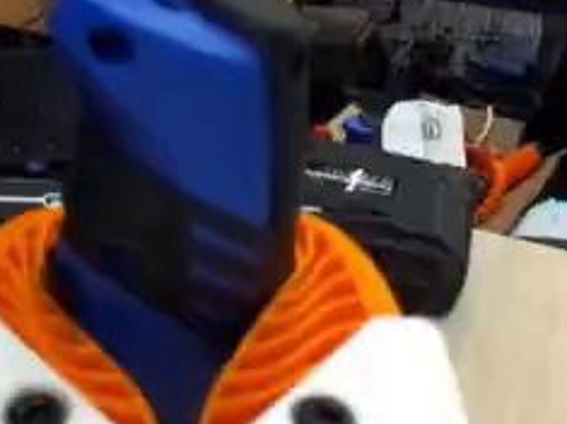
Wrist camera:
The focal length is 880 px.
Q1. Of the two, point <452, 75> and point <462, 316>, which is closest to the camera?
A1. point <462, 316>

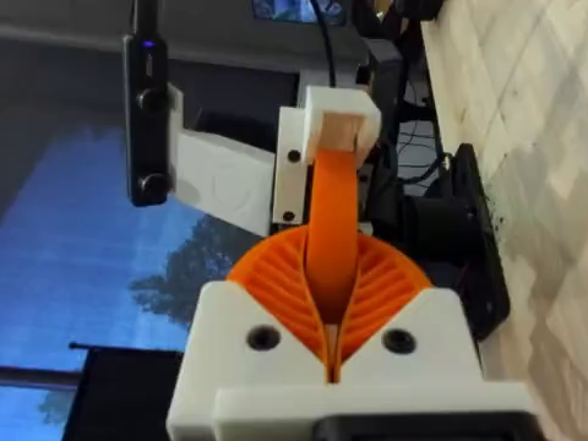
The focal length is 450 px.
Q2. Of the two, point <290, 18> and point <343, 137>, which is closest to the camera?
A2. point <343, 137>

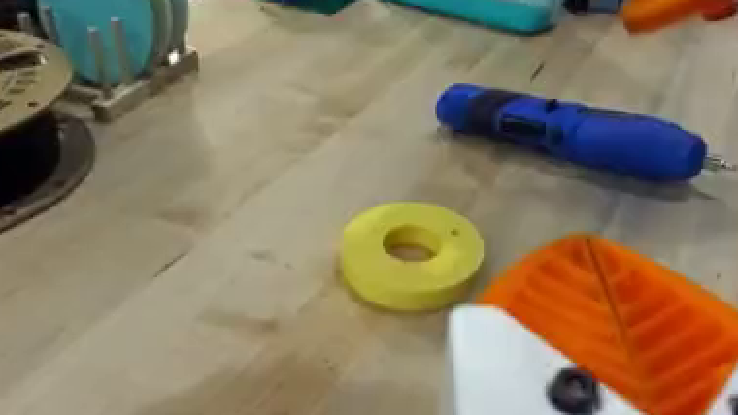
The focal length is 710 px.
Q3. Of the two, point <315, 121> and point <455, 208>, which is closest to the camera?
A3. point <455, 208>

